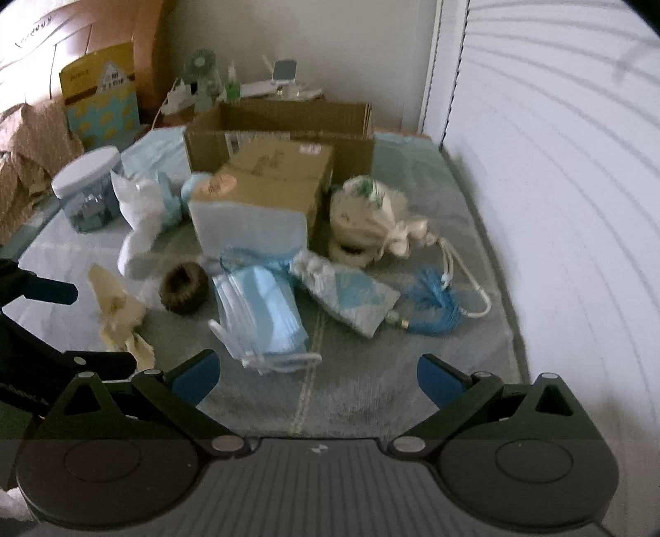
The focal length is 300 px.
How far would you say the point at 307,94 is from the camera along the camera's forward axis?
794mm

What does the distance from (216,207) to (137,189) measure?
0.340ft

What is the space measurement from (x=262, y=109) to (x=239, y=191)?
0.841 feet

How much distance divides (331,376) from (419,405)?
0.058 metres

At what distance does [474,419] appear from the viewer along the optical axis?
0.214ft

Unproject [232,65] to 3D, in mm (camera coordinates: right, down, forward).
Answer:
(-300, -753, 833)

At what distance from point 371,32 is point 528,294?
0.945m

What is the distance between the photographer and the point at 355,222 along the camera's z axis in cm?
24.1

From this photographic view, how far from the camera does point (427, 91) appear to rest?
779 millimetres

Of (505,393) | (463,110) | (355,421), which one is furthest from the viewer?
(463,110)

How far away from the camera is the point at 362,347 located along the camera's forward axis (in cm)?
20.0

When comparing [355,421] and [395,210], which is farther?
[395,210]

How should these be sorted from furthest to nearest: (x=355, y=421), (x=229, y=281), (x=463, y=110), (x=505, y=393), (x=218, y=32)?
(x=218, y=32) → (x=463, y=110) → (x=229, y=281) → (x=355, y=421) → (x=505, y=393)

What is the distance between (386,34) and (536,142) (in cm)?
83.6

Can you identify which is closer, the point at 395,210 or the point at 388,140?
the point at 395,210

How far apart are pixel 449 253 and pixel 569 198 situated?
12.4cm

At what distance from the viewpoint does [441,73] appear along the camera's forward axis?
2.048ft

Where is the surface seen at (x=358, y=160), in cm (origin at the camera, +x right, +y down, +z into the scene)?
(4.2, -13.5, 31.6)

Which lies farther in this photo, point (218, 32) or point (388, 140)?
point (218, 32)

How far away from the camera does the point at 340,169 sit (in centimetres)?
32.8

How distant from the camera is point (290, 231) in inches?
8.62

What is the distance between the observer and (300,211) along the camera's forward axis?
20.9cm

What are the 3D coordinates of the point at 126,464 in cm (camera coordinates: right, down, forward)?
(-3.7, 3.5, 4.2)
